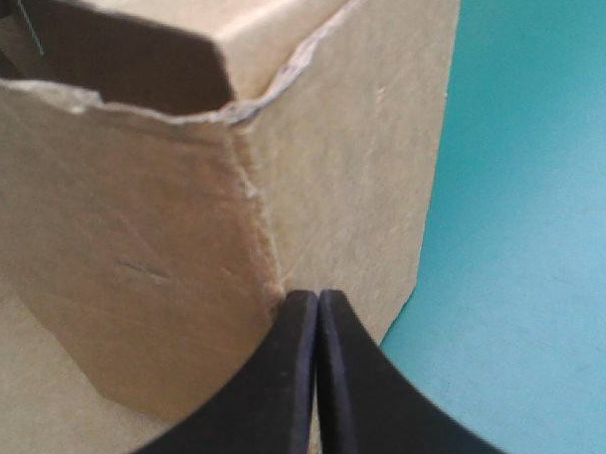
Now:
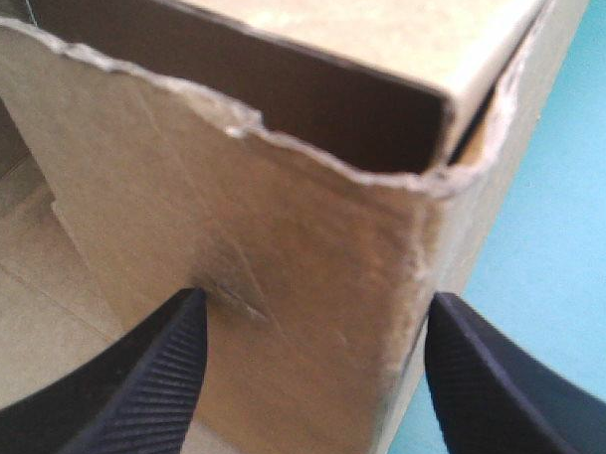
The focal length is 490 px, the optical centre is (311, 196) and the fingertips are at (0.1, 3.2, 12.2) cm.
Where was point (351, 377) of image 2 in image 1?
[247, 307]
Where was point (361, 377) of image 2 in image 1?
[253, 303]
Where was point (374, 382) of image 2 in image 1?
[263, 304]
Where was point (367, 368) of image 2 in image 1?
[253, 292]
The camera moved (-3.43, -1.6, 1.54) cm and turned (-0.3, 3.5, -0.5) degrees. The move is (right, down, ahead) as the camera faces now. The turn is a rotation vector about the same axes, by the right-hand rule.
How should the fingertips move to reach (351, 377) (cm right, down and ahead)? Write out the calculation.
Same point in image 1: (247, 307)
Lens distortion: small
Without the rotation = (247, 307) rotated by (0.3, -3.5, 0.5) degrees = (215, 305)
Shift in x = 215 - 351 = -136 px
Pixels from centre = 215 - 311 = -96 px
Depth = (focal length × move right - pixels from centre × move ahead) / shift = (490 × (-3.43) - (-96) × 1.54) / (-136) = (-1680.7 - (-147.84)) / (-136) = -1532.86 / (-136) = 11.3 cm
Right of the camera = (x - centre x) × depth / focal length = (351 - 311) × 11.3 / 490 = 0.9 cm
Down from the camera = (y - centre y) × depth / focal length = (377 - 196) × 11.3 / 490 = 4.2 cm
From the fingertips = (right, down, depth) - fingertips = (0.9, 4.2, 11.3) - (0.1, 3.2, 12.2) = (0.8, 1.0, -0.9) cm
Is that point where the fingertips would close? yes
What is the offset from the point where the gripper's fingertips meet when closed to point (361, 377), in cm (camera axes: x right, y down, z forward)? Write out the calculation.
Same point in image 1: (253, 303)
Lens distortion: small
Without the rotation = (253, 303) rotated by (0.3, -3.5, 0.5) degrees = (222, 301)
Shift in x = 222 - 361 = -139 px
Pixels from centre = 222 - 311 = -89 px
Depth = (focal length × move right - pixels from centre × move ahead) / shift = (490 × (-3.43) - (-89) × 1.54) / (-139) = (-1680.7 - (-137.06)) / (-139) = -1543.64 / (-139) = 11.1 cm
Right of the camera = (x - centre x) × depth / focal length = (361 - 311) × 11.1 / 490 = 1.1 cm
Down from the camera = (y - centre y) × depth / focal length = (377 - 196) × 11.1 / 490 = 4.1 cm
From the fingertips = (right, down, depth) - fingertips = (1.1, 4.1, 11.1) - (0.1, 3.2, 12.2) = (1.0, 0.9, -1.1) cm
Is that point where the fingertips would close? yes
